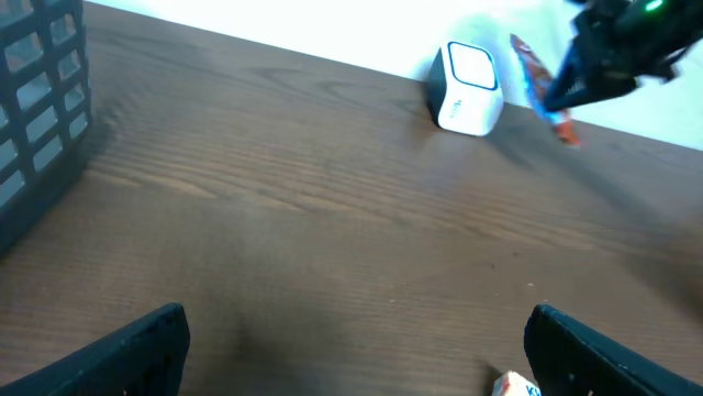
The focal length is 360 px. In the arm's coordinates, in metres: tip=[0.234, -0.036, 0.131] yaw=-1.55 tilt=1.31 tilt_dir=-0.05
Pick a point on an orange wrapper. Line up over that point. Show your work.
Orange wrapper: pixel (536, 80)
Spot straight below the gripper: below the picture
Error right in the picture ≈ 0.232 m
Error up in the picture ≈ 0.362 m
Picture right, in the arm's axes = (cos(yaw), sin(yaw)) = (cos(-1.55), sin(-1.55)) = (0.021, -1.000)
Picture up, in the arm's axes = (-sin(yaw), cos(yaw)) = (1.000, 0.021)
Move = error right × picture right + error up × picture up = 0.232 × (0.021, -1.000) + 0.362 × (1.000, 0.021) = (0.367, -0.224) m
Target = tip + move = (0.234, -0.036) + (0.367, -0.224) = (0.601, -0.260) m
Length of the move = √(0.367² + (-0.224)²) = 0.430 m
Lined up before moving (within 0.02 m)? 0.430 ≥ 0.02, so no
